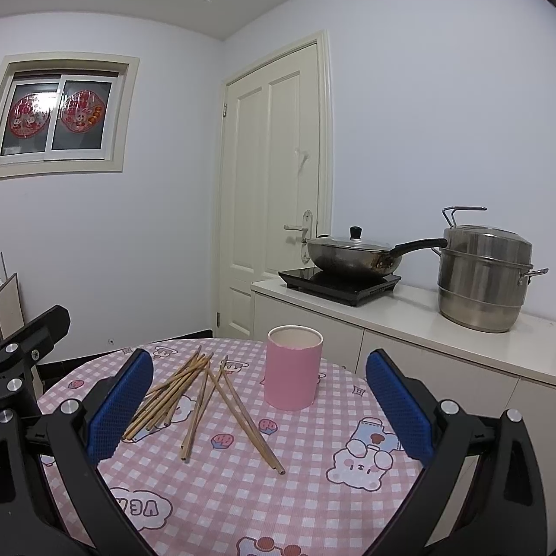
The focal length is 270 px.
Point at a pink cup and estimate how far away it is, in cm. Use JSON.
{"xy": [293, 367], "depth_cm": 34.4}
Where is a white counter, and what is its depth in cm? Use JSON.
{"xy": [410, 306], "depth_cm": 65.6}
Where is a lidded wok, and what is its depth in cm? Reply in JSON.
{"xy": [351, 253], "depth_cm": 70.0}
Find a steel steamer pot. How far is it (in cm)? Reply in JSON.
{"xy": [484, 277], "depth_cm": 43.7}
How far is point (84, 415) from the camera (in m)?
0.06
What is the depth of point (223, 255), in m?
1.84
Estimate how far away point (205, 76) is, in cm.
157.8
